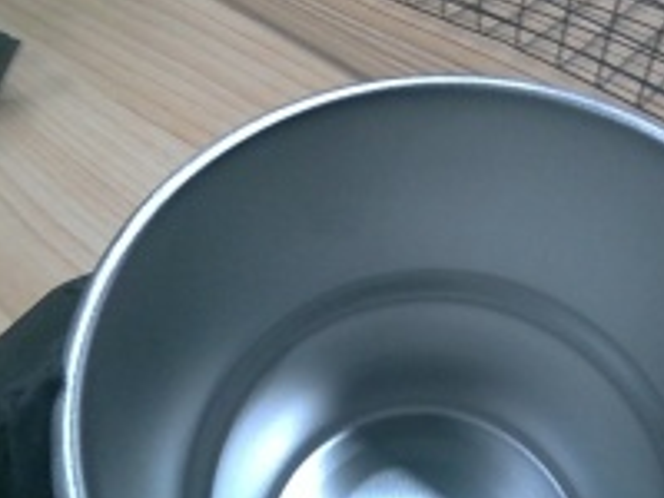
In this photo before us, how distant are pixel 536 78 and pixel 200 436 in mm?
163

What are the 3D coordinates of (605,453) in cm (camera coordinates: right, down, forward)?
(3.9, 2.9, 9.9)

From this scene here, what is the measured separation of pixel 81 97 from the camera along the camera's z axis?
22.1 cm

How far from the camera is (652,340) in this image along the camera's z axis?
0.296 feet

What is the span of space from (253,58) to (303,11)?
0.089 feet

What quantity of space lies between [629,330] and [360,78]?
5.67 inches

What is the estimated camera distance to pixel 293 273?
3.73 inches

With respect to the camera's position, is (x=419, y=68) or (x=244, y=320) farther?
(x=419, y=68)

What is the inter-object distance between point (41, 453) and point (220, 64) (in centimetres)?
17.5

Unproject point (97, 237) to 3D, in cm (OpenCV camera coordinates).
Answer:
(-5.9, -0.3, 18.8)

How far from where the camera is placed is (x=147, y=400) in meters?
0.082

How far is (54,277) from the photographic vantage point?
18.1cm

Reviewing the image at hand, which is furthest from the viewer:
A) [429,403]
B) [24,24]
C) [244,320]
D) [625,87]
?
[24,24]

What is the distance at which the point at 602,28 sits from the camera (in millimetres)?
225

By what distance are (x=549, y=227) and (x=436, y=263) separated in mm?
16

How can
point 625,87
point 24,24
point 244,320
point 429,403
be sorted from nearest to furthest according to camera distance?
point 244,320 → point 429,403 → point 625,87 → point 24,24

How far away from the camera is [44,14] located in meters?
0.249

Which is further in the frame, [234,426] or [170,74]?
[170,74]

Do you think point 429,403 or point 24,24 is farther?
point 24,24

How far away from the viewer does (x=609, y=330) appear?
0.310ft

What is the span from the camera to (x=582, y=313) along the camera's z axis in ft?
0.314

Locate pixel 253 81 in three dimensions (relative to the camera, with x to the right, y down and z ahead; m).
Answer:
(-0.023, -0.051, 0.221)

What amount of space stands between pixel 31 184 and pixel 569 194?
0.518ft
